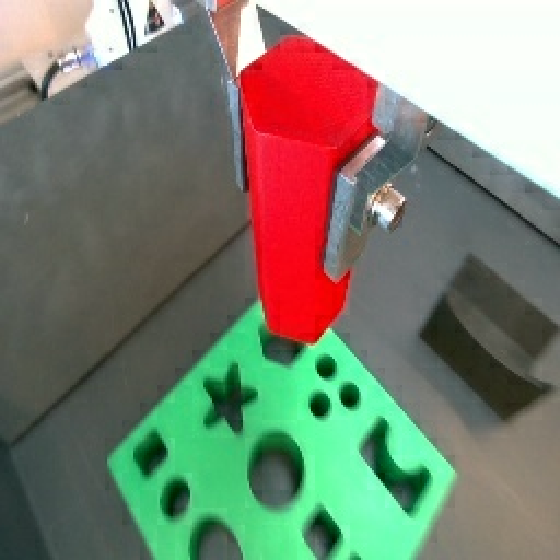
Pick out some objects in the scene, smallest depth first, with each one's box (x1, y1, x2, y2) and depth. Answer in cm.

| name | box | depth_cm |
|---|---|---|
| green board with holes | [109, 304, 455, 560] | 35.4 |
| black curved block | [420, 256, 558, 420] | 41.6 |

